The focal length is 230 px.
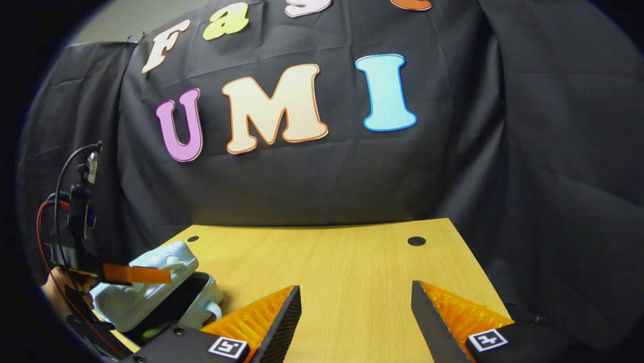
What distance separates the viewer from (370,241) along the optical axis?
2.048 ft

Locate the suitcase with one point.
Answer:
(129,304)

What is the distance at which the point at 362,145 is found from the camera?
690mm

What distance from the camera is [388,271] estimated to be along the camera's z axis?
474mm

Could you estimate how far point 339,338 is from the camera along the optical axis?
30.1cm

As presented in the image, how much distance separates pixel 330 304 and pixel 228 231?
0.595 metres

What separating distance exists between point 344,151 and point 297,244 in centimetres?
36.4

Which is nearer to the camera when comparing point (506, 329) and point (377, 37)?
point (506, 329)

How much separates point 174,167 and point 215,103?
0.344m

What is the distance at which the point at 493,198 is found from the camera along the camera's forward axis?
66.1 centimetres

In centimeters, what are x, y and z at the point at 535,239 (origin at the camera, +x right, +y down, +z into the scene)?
(73.3, 22.5, 48.1)

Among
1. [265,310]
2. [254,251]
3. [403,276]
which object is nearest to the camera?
[265,310]

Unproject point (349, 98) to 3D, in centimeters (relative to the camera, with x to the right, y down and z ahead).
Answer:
(7.9, -30.2, 66.3)

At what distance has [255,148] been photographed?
740mm

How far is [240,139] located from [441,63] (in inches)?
29.55

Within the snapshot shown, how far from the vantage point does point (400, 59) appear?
0.604 metres

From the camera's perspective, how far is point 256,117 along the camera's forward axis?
0.706 m

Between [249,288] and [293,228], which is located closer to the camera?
[249,288]
